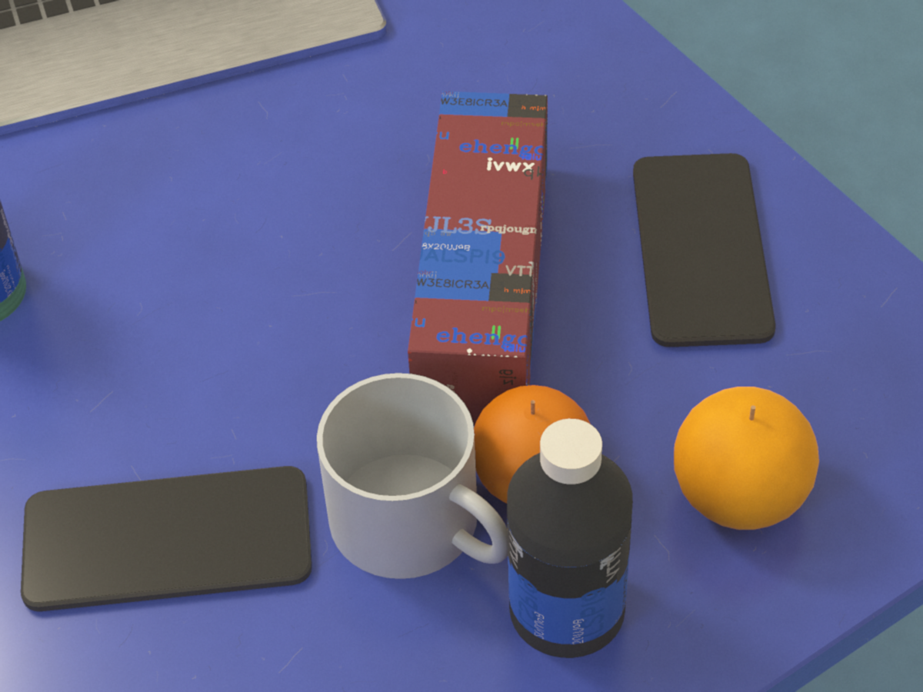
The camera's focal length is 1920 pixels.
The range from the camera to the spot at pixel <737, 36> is 227.4 cm.
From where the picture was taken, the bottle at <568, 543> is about 95.1 cm away.
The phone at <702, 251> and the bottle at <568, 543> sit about 31.3 cm from each other.
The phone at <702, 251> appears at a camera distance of 120.4 cm.
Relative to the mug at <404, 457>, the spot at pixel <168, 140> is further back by 17.4 cm.
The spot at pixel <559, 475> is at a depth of 93.3 cm.
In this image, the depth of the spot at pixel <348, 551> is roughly 107.1 cm.
